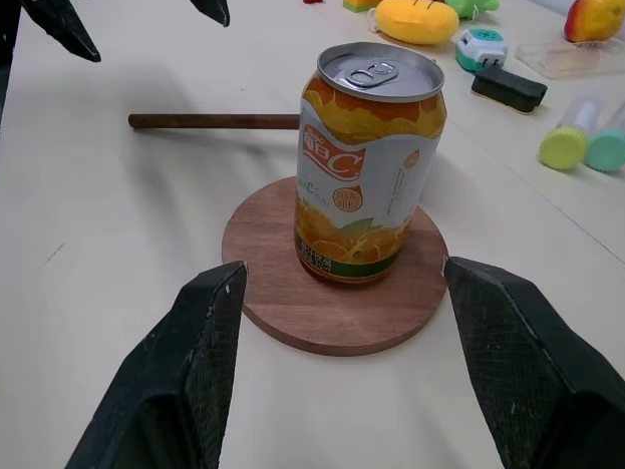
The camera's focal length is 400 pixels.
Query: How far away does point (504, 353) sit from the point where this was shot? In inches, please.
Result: 2.9
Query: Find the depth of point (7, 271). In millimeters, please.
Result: 225
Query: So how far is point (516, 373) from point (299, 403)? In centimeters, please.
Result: 13.7
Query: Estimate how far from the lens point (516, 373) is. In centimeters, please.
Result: 6.9
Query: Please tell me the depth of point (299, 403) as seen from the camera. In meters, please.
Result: 0.186
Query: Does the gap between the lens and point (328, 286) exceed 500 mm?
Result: no
